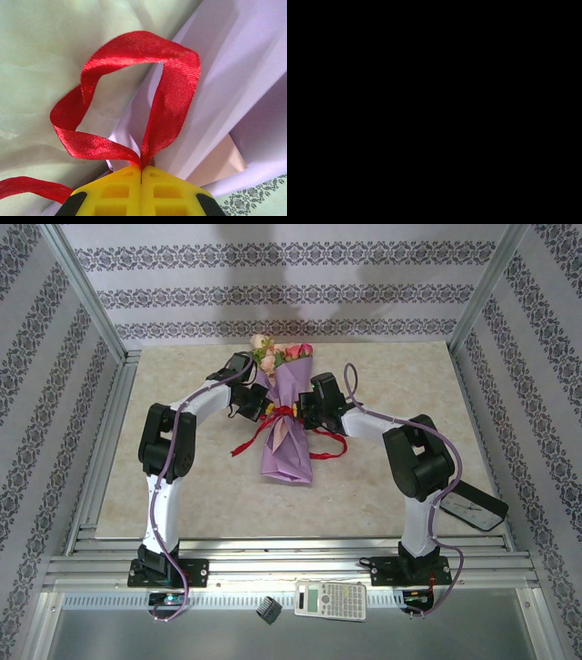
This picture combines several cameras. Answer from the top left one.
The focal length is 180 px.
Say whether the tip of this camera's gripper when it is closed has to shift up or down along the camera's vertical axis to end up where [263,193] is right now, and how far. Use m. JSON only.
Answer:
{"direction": "down", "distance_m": 0.243}

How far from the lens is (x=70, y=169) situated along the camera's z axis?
0.12 meters

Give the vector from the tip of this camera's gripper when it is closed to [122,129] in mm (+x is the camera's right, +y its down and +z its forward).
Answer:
(-13, -21, 23)

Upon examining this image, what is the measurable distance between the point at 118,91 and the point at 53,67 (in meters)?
0.04

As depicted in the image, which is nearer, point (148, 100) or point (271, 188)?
point (148, 100)

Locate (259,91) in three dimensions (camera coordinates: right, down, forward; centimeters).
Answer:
(4.9, -0.7, 7.2)

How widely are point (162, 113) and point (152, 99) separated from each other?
14 mm

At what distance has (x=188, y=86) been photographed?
0.08 meters

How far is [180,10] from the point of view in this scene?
0.310ft

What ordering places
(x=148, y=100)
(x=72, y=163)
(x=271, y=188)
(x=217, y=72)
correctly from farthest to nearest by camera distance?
(x=271, y=188) → (x=72, y=163) → (x=148, y=100) → (x=217, y=72)

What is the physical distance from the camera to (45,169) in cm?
11.1

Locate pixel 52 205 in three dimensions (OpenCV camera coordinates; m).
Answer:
(-0.069, 0.074, 0.136)

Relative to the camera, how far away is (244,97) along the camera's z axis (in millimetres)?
74

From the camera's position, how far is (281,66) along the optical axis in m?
0.07

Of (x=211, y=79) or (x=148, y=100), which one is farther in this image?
(x=148, y=100)

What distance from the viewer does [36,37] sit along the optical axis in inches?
2.63

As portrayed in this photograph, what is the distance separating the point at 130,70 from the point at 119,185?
0.06m

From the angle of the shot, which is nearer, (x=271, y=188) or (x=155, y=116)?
(x=155, y=116)

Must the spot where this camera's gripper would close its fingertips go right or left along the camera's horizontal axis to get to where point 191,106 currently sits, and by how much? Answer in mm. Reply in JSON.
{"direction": "right", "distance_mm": 24}

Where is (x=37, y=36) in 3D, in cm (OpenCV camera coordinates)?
(-3.9, -2.8, 6.7)

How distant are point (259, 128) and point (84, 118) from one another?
99mm

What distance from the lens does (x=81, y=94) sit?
9.0 centimetres

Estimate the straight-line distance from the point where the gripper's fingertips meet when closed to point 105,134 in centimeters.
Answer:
4.2

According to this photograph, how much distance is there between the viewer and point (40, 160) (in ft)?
0.34

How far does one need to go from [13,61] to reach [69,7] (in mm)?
30

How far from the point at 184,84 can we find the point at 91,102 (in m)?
0.05

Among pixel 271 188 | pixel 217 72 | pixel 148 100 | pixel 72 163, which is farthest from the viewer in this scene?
pixel 271 188
